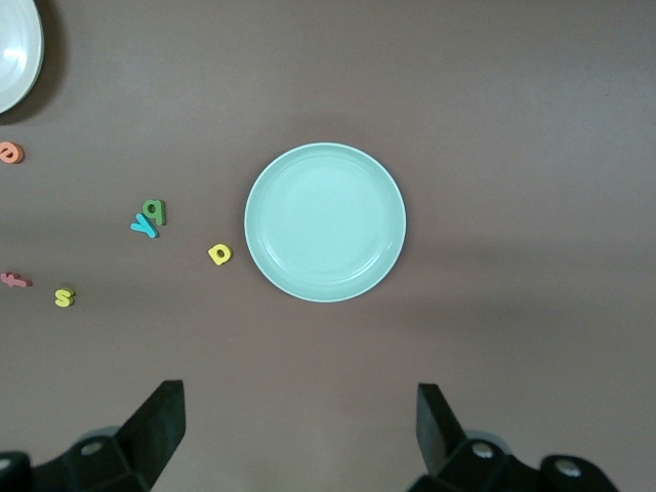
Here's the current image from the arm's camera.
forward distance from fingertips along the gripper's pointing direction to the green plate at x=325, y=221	35 cm
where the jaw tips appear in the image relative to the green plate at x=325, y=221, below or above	below
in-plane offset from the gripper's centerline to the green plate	right 1 cm / up 5 cm
